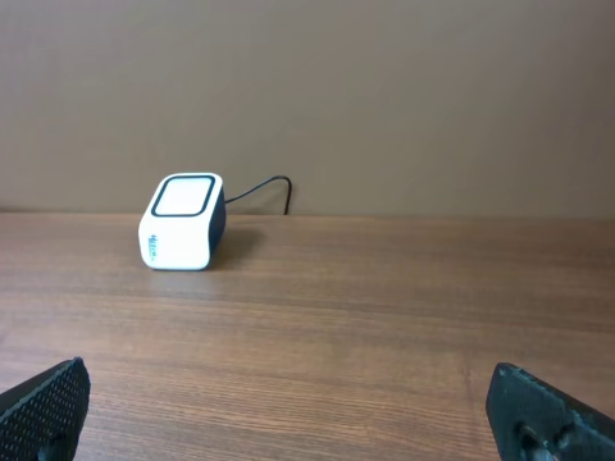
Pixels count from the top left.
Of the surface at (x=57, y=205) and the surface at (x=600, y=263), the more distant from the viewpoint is the surface at (x=57, y=205).
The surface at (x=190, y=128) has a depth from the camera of 0.604 metres.
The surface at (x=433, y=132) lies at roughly 0.560 metres from the camera.
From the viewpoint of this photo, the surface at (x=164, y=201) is 0.513 metres away.
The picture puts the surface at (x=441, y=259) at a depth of 0.501 metres.
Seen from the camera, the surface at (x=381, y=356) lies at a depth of 0.361 metres.
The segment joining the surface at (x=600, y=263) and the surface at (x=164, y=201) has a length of 0.514 metres.
